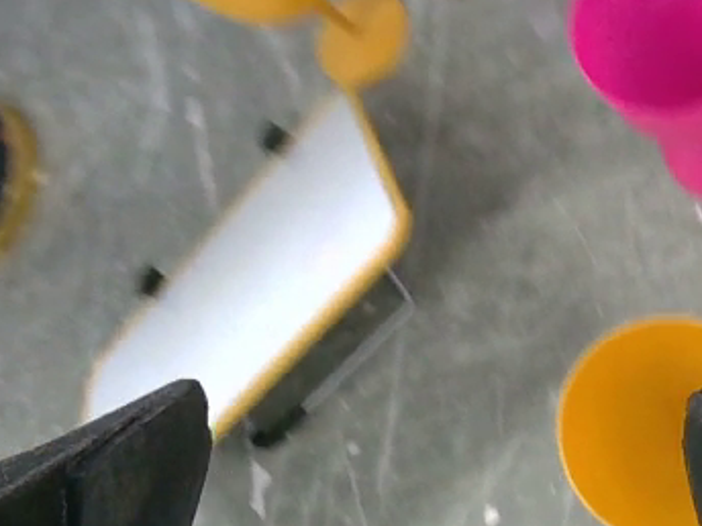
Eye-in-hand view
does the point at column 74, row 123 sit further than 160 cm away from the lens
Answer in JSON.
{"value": false}
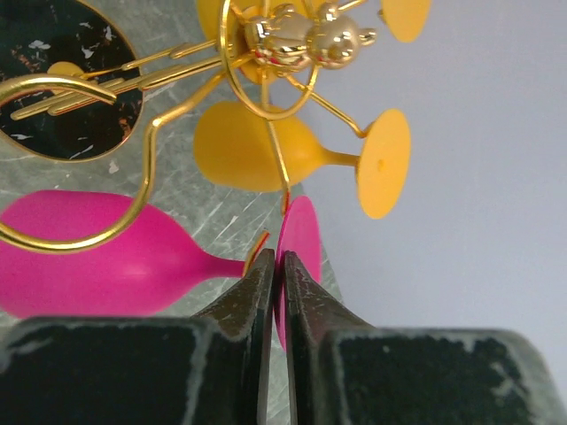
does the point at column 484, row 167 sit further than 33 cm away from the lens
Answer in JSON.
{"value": true}
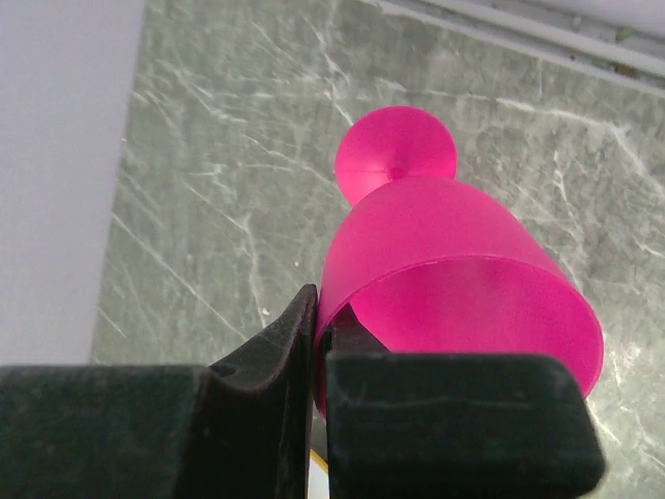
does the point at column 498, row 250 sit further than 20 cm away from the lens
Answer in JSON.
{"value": false}
